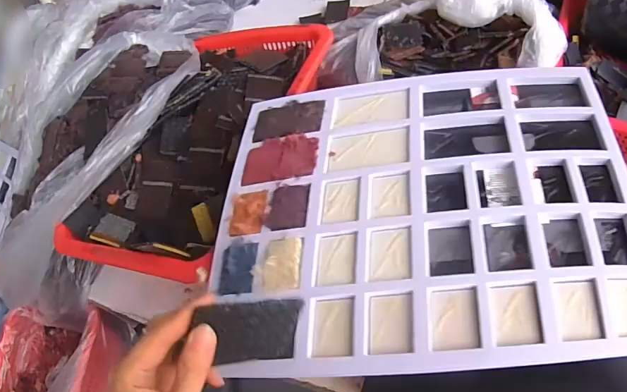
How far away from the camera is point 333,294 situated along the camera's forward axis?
367 mm

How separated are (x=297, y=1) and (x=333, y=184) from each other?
2.480 feet

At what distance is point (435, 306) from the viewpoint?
33.0 cm

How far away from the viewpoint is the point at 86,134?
2.156 ft

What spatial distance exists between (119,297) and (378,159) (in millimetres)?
477

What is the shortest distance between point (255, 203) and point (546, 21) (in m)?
0.480

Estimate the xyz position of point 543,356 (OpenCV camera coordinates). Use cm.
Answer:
(17.3, 12.1, 27.8)

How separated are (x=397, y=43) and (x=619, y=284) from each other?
1.569ft

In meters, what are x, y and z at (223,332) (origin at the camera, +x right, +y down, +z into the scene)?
(-0.059, 0.083, 0.261)

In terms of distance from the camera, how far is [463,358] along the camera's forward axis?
29.6cm

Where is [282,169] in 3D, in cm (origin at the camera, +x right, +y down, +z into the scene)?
(-3.4, -2.8, 47.2)

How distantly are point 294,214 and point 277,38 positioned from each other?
39.3cm

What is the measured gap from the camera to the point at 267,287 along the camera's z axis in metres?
0.393

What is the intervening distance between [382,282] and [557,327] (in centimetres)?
15.0

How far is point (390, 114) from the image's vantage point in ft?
1.564

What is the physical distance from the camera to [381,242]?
1.251 feet

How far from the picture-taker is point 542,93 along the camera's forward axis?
445 millimetres

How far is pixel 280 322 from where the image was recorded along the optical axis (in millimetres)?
291
